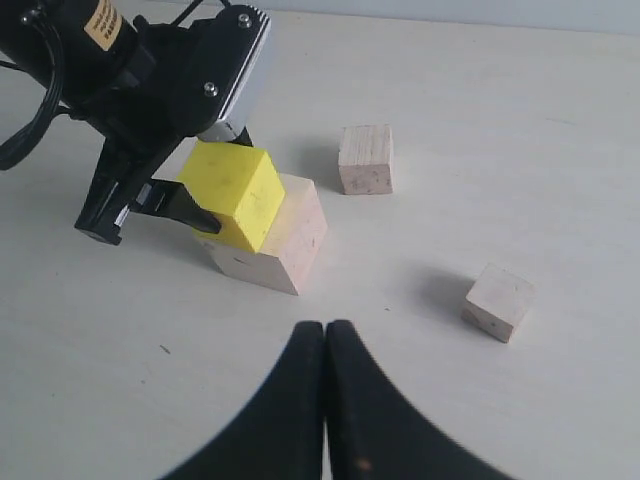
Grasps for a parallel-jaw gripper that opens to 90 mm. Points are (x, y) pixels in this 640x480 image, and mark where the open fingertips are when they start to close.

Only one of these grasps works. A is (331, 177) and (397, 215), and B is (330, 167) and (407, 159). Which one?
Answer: B

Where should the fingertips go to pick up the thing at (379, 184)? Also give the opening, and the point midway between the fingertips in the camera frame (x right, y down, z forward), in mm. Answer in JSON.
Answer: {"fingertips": [[333, 165], [404, 162]], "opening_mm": 72, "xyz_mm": [51, -57, 500]}

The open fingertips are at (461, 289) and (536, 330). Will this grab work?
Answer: Yes

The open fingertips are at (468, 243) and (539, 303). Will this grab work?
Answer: No

